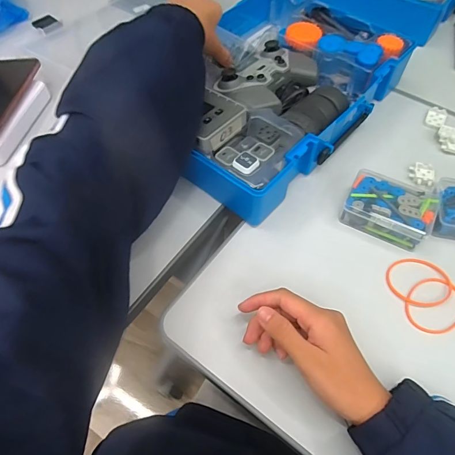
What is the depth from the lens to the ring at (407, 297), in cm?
39.0
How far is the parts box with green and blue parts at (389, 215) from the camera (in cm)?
42.4
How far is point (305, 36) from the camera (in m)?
0.522
